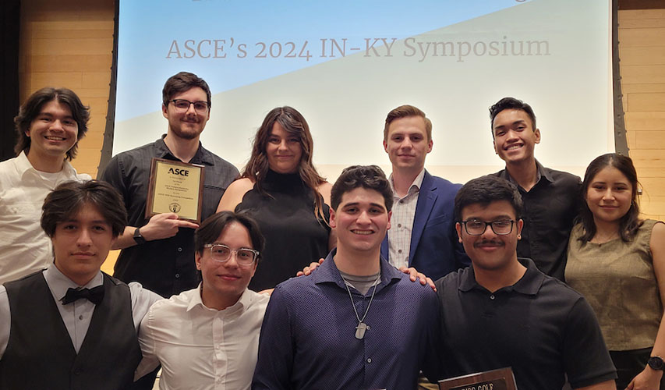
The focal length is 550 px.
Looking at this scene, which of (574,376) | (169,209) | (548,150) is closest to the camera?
(574,376)

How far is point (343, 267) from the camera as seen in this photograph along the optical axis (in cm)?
201

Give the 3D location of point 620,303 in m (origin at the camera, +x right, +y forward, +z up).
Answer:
(1.30, 2.48, -0.49)

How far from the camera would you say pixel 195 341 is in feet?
6.56

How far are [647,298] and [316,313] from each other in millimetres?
1570

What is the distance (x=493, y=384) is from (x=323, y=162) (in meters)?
2.92

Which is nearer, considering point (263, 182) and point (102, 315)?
point (102, 315)

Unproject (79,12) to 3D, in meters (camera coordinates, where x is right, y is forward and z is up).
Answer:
(-2.43, 5.29, 1.75)

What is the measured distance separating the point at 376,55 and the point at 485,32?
2.97 feet

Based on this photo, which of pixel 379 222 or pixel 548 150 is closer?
pixel 379 222

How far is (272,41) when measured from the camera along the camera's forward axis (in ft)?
15.2

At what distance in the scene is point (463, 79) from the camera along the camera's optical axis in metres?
4.50

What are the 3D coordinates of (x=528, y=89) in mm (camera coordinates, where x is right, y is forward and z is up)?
(1579, 4441, 852)

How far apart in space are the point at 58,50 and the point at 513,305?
5.00 m

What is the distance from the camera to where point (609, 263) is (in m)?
2.49

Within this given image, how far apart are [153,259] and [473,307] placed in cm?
158

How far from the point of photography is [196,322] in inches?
79.7

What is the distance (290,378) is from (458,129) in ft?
9.97

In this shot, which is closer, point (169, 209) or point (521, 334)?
point (521, 334)

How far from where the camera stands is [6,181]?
2.53 m

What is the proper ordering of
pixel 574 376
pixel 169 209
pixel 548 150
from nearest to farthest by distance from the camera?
pixel 574 376 < pixel 169 209 < pixel 548 150

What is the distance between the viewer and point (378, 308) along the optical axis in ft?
6.39

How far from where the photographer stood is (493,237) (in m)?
1.98
